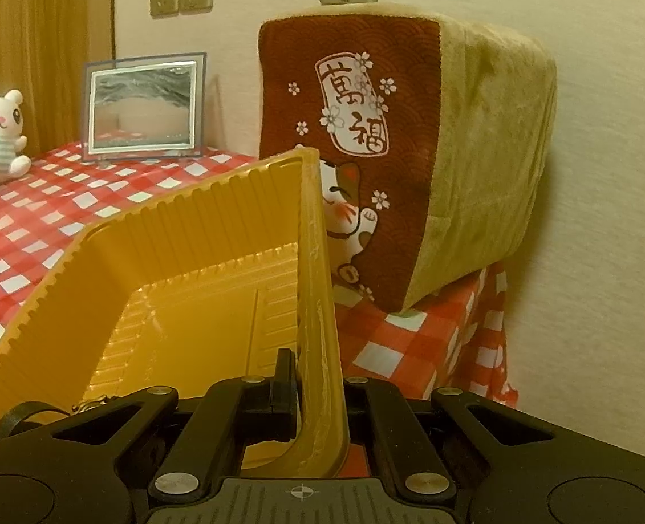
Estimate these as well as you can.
Input: Let me know the depth of the bread-shaped cushion near (x=405, y=161). Reply in plain English.
Output: 11.1 inches from the camera.
Input: Please estimate how far the bread-shaped cushion near (x=405, y=161) lies from the yellow tray near (x=211, y=229). Reply in plain English.
Output: Straight line: 6.2 inches.
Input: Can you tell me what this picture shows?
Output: It shows a black gripper at the rim of a yellow plastic tray, in front of a checked cloth holding a plush block with a cat design, a framed picture and a small white figure.
Input: How far is the yellow tray near (x=211, y=229) from where the picture was taken? Reply in plain English.
Output: Close to 12.9 inches.
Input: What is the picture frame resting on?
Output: The picture frame is standing on a red and white checked cloth.
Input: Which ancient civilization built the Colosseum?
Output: The ancient Romans built the Colosseum.
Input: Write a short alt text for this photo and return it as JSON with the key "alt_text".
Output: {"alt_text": "A black gripper at the edge of a yellow plastic tray, with a plush block and a picture frame on a red and white checked cloth"}
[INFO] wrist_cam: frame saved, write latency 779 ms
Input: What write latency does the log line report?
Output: The log line reports a write latency of 779 ms.
